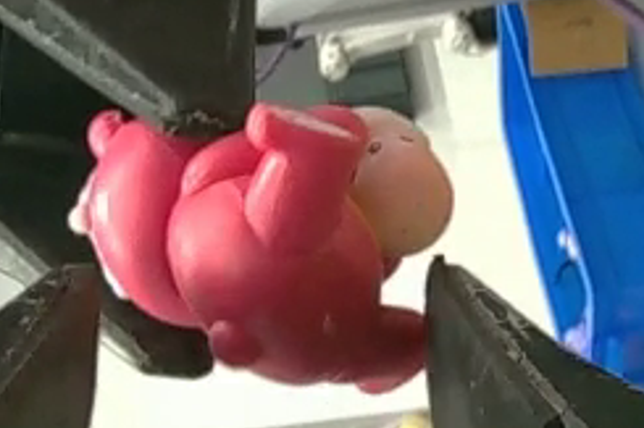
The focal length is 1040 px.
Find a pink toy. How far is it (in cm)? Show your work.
Pixel: (264, 235)
Opposite edges: (247, 368), (271, 106)
Size in pixels = sqrt((271 - 247)^2 + (368 - 106)^2) = 263 px
True size: about 3.5 cm
Distance from the camera = focal length * true size / size in pixels = 1040 * 3.5 / 263 = 13.8 cm
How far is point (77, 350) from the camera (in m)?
0.131
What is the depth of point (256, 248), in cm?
13.5
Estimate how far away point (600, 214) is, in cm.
73.9
